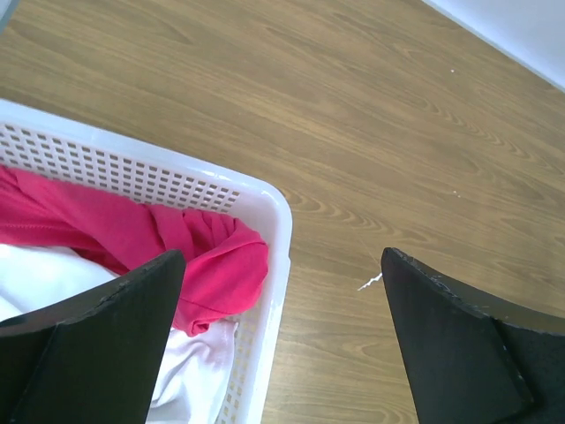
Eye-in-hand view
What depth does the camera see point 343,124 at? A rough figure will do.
47 centimeters
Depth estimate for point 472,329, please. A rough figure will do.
8 centimeters
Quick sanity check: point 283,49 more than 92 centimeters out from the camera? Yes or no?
no
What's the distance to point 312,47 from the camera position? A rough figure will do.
48 centimeters
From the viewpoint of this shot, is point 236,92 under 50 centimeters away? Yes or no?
yes
